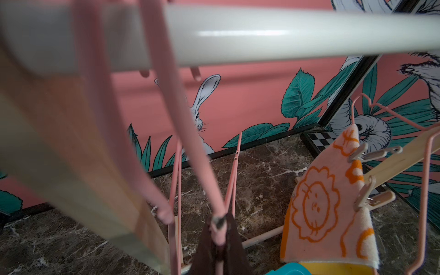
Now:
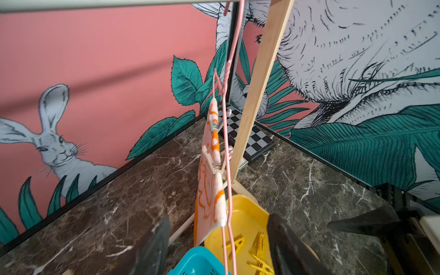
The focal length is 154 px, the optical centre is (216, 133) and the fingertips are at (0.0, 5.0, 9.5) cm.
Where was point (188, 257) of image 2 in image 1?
[289, 270]
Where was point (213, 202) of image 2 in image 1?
[352, 235]
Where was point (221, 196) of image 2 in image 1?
[372, 235]
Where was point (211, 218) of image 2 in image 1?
[341, 249]
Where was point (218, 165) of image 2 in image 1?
[366, 199]
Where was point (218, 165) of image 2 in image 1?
[367, 199]
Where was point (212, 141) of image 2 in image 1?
[354, 170]
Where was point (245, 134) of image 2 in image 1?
[388, 175]
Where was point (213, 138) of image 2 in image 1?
[355, 167]
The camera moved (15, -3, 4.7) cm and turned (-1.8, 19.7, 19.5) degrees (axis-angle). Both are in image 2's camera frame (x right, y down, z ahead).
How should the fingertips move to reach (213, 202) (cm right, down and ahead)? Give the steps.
Match in image 1: (352, 235)
Lens distortion: small
Without the rotation = (352, 235) rotated by (1.8, -19.7, -19.5) degrees = (295, 176)
Disparity in x = 295 - 213 = 82 px
Pixels from centre = 295 - 216 = 79 px
Depth = (focal length * move right - pixels from centre * move ahead) / disparity = (154 * 15 - 79 * 4.7) / 82 = (2310 - 371.3) / 82 = 1938.7 / 82 = 23.6 cm
Right of the camera ~ -0.5 cm
Down from the camera ~ 10.0 cm
From the fingertips = (right, down, depth) - fingertips = (-0.5, 10.0, 23.6) - (0.0, 5.0, 9.5) = (-0.5, 5.0, 14.1) cm
Is that point where the fingertips would close? no
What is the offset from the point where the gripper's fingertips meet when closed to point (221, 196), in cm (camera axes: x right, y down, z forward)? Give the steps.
Match in image 1: (372, 235)
Lens distortion: small
Without the rotation = (372, 235) rotated by (1.8, -19.7, -19.5) degrees = (306, 169)
Disparity in x = 306 - 221 = 85 px
Pixels from centre = 306 - 216 = 90 px
Depth = (focal length * move right - pixels from centre * move ahead) / disparity = (154 * 15 - 90 * 4.7) / 85 = (2310 - 423) / 85 = 1887 / 85 = 22.2 cm
Right of the camera ~ 0.8 cm
Down from the camera ~ 8.5 cm
From the fingertips = (right, down, depth) - fingertips = (0.8, 8.5, 22.2) - (0.0, 5.0, 9.5) = (0.8, 3.5, 12.7) cm
Is that point where the fingertips would close? no
